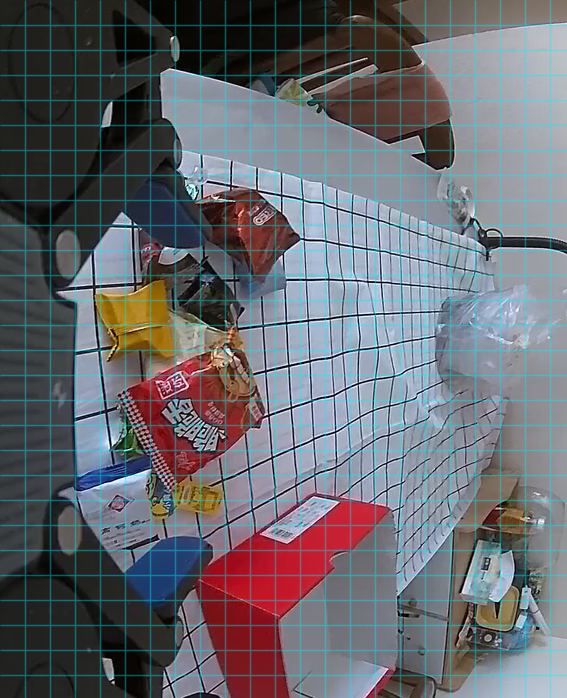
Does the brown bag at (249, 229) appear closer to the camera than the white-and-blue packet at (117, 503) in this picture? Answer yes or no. no
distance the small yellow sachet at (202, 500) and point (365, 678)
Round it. 39 cm
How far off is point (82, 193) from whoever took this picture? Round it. 7 cm
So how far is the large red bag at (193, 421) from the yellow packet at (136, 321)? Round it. 9 cm
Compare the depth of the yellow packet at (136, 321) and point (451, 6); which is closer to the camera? the yellow packet at (136, 321)
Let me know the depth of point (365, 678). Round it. 53 cm
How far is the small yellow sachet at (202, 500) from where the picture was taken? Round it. 41 cm
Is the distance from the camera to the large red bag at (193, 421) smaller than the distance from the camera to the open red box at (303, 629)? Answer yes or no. yes
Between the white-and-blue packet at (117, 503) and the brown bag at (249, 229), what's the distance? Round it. 24 cm
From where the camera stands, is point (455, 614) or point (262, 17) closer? point (262, 17)
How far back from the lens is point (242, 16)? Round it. 63 cm
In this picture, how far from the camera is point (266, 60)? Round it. 77 cm
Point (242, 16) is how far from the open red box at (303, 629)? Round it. 94 cm
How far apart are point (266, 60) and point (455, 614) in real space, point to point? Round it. 138 cm
